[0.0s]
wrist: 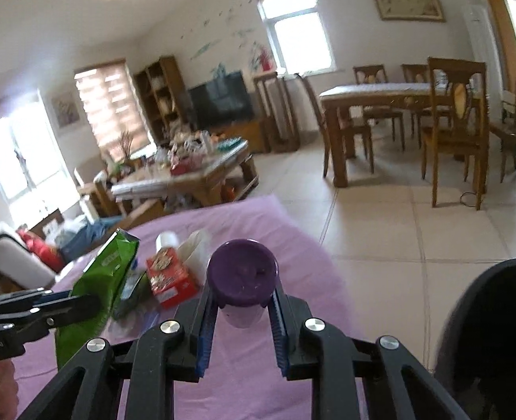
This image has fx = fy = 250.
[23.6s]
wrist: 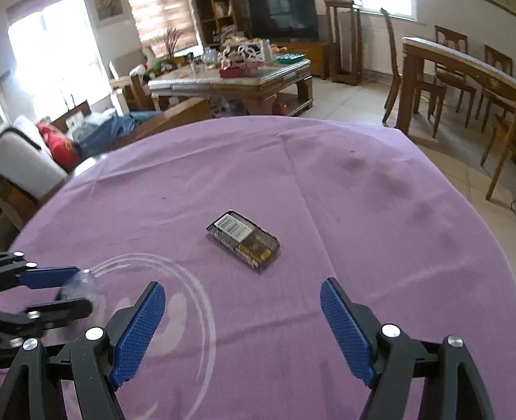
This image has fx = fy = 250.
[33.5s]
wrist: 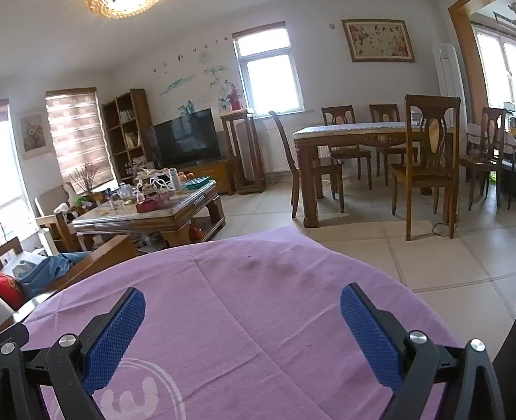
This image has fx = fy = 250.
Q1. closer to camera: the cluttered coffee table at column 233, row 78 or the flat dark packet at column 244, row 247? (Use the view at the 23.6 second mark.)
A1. The flat dark packet

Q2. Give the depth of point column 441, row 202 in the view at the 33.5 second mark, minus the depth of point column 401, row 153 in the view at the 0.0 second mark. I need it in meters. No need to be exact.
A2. -0.4 metres

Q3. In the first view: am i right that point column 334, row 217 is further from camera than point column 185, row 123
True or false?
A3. False

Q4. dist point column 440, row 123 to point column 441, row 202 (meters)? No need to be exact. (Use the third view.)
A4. 1.0 metres

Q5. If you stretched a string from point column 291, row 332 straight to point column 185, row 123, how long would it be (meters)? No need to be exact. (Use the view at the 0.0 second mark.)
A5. 4.1 metres

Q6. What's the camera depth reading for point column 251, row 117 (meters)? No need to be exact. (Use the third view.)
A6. 3.0 metres

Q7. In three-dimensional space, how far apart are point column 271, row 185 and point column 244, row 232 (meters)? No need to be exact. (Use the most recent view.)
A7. 1.3 metres

